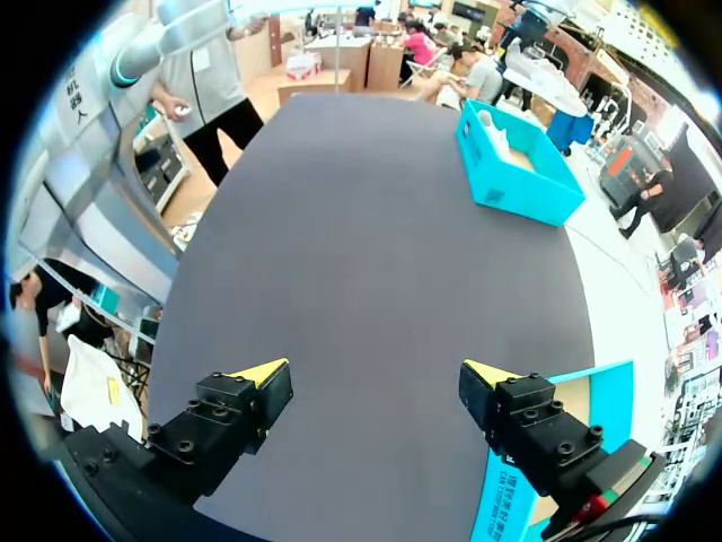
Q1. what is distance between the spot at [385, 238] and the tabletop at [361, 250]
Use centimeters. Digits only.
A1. 5.2

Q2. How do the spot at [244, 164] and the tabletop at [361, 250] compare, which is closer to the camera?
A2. tabletop at [361, 250]

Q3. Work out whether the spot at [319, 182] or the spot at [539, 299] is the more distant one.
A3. spot at [319, 182]

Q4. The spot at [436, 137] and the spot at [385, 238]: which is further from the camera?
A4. spot at [436, 137]

